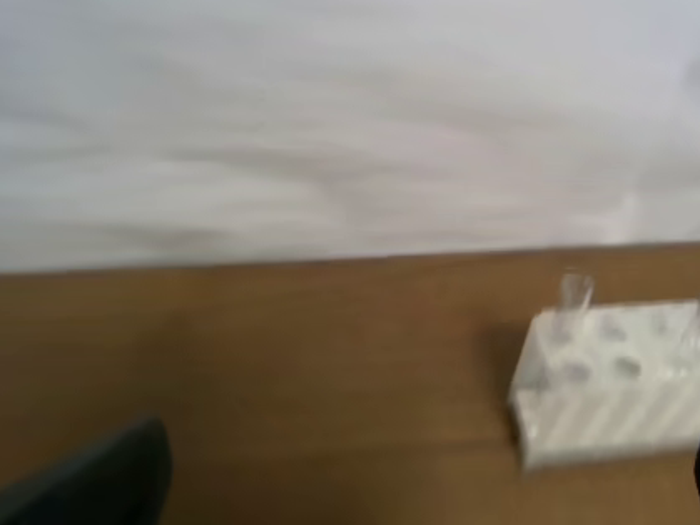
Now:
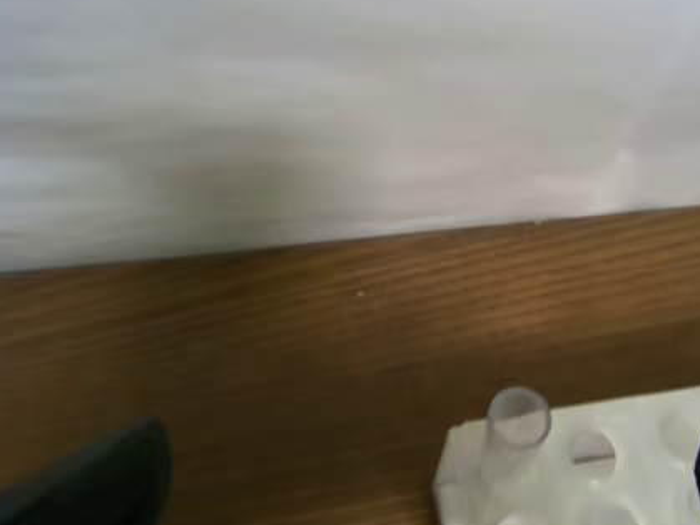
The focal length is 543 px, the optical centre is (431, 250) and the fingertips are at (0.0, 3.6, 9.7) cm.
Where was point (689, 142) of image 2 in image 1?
[672, 192]
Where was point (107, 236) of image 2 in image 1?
[291, 241]
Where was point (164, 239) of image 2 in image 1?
[325, 246]
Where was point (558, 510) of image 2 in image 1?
[596, 356]
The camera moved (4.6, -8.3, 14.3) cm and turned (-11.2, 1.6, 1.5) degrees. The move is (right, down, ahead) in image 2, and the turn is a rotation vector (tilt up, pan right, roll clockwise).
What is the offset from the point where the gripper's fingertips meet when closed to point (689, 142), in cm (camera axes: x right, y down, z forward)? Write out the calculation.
Same point in image 1: (672, 192)
Lens distortion: small
Corrected for the turn = (672, 192) rotated by (11.2, -1.6, -1.5) degrees = (661, 76)
Disparity in y = 76 - 142 = -66 px
Pixels from centre = 76 - 250 = -174 px
Depth = (focal length × move down - pixels from centre × move ahead) / disparity = (543 × (-8.3) - (-174) × 14.3) / (-66) = (-4506.9 - (-2488.2)) / (-66) = -2018.7 / (-66) = 30.6 cm
Right of the camera ≈ 14.7 cm
Down from the camera ≈ -6.1 cm
From the fingertips = (right, down, depth) - fingertips = (14.7, -6.1, 30.6) - (0.0, 3.6, 9.7) = (14.7, -9.7, 20.9) cm
Between the fingers? no
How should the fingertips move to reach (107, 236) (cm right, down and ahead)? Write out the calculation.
Same point in image 1: (291, 241)
Lens distortion: small
Corrected for the turn = (291, 241) rotated by (11.2, -1.6, -1.5) degrees = (270, 137)
Disparity in x = 270 - 107 = 163 px
Pixels from centre = 270 - 431 = -161 px
Depth = (focal length × move right - pixels from centre × move ahead) / disparity = (543 × 4.6 - (-161) × 14.3) / 163 = (2497.8 - (-2302.3)) / 163 = 4800.1 / 163 = 29.4 cm
Right of the camera ≈ -17.7 cm
Down from the camera ≈ -0.8 cm
From the fingertips = (right, down, depth) - fingertips = (-17.7, -0.8, 29.4) - (0.0, 3.6, 9.7) = (-17.7, -4.4, 19.7) cm
Between the fingers? no
